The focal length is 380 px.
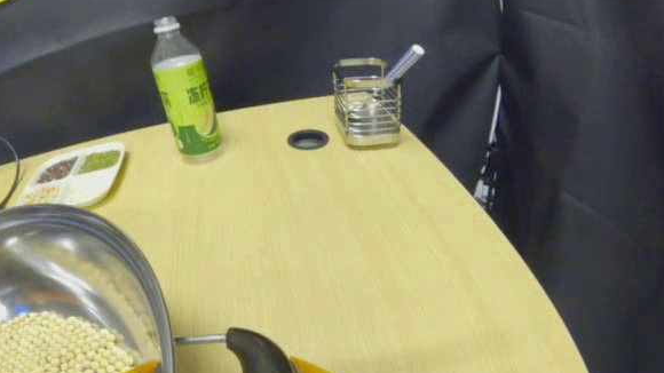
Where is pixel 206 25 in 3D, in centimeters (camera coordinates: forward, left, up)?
(62.1, 21.4, 35.9)

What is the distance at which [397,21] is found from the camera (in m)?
0.70

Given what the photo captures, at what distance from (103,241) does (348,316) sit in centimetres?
18.1

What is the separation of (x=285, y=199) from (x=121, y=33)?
1.716 feet

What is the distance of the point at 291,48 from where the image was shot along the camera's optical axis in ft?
2.28

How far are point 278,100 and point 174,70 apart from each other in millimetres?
376

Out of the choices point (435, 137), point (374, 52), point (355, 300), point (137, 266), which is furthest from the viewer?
point (435, 137)

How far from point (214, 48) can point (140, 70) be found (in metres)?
0.15

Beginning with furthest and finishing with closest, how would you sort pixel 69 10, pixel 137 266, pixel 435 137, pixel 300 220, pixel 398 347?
1. pixel 435 137
2. pixel 69 10
3. pixel 300 220
4. pixel 398 347
5. pixel 137 266

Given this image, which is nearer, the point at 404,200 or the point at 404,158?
the point at 404,200

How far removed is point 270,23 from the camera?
2.147 ft

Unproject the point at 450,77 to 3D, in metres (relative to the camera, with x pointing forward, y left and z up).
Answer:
(0.789, -0.286, 0.282)

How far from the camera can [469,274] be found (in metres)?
0.29

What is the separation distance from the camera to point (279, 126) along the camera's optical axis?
534mm

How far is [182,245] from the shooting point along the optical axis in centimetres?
32.8

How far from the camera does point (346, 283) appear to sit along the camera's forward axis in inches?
11.30

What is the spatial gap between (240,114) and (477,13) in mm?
604

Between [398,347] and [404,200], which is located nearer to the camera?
[398,347]

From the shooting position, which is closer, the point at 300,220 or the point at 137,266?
the point at 137,266

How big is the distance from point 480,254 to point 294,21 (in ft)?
1.94

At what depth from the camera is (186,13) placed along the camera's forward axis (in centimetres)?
59.4

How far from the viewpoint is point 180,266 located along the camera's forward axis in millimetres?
303

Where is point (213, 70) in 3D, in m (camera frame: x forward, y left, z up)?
(0.673, 0.219, 0.267)
